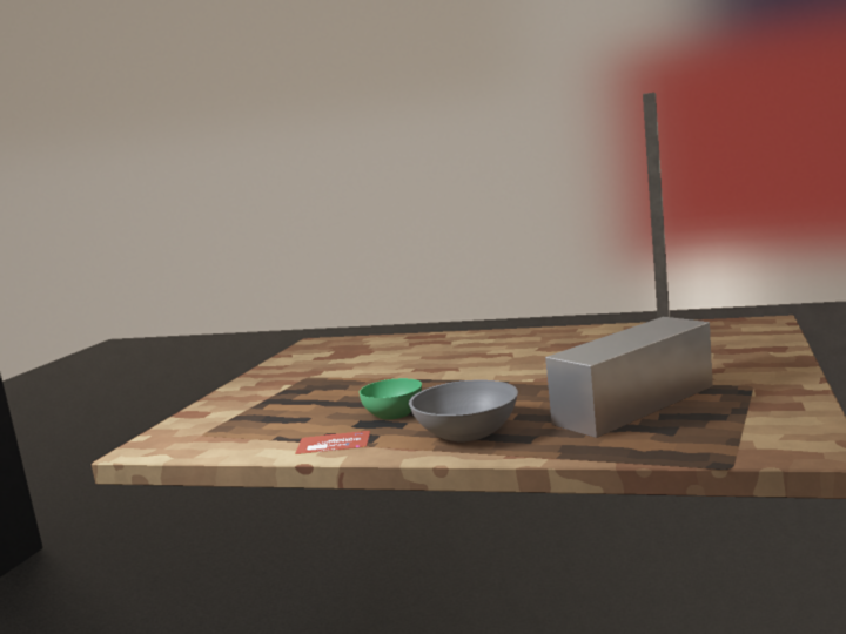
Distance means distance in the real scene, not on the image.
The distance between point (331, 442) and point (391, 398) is 4 in.
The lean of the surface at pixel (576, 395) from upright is 0 deg.
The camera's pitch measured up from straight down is 78 deg.
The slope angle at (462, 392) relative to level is 67 deg.
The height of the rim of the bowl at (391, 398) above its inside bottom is 1 in.
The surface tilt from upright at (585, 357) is 90 deg.
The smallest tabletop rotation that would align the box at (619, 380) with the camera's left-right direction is 36 deg.
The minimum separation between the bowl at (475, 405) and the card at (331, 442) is 3 in.
